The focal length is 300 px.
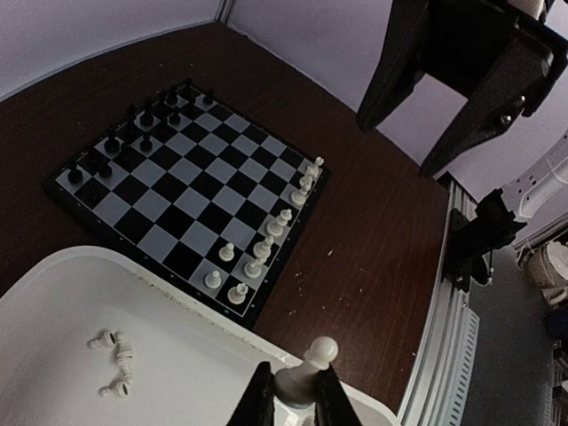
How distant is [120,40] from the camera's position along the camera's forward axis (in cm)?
44.4

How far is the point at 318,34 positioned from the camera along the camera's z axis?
593mm

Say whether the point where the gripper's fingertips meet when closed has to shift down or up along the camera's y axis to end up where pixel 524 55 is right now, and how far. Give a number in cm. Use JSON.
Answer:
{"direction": "up", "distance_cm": 12.8}

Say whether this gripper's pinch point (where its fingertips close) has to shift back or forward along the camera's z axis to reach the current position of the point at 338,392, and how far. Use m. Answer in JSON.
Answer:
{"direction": "back", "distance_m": 0.020}

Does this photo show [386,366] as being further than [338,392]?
Yes

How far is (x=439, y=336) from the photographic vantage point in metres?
0.39

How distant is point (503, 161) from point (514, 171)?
0.04m

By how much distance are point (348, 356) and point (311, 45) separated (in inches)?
25.26

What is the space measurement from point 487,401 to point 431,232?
1.068 feet

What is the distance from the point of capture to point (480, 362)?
15.67 inches

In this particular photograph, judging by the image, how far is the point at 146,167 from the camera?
0.32m

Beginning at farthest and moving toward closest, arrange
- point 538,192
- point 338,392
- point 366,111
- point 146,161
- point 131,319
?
point 538,192 > point 146,161 > point 131,319 > point 366,111 > point 338,392

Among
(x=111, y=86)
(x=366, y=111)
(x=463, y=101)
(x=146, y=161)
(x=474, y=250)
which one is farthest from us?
(x=463, y=101)

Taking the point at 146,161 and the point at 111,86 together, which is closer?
the point at 146,161

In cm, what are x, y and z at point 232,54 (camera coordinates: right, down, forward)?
(-12.5, -35.2, 55.6)

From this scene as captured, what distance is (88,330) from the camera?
218 mm

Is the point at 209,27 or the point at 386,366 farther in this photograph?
the point at 209,27

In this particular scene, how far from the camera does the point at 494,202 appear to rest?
42.2 cm

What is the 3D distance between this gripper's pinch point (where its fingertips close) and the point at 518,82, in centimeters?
15.2

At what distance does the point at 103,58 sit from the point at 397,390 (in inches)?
27.01

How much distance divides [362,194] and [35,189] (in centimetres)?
46.8

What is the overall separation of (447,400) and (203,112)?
1.795ft

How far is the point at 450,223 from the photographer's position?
0.56 meters

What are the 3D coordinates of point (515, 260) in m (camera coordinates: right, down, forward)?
(0.582, 0.101, 0.629)

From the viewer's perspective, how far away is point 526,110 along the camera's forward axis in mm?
135

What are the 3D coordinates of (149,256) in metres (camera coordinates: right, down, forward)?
(-0.140, 0.034, 0.270)

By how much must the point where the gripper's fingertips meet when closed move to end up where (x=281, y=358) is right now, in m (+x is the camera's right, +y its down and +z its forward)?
(-0.009, 0.050, 0.117)
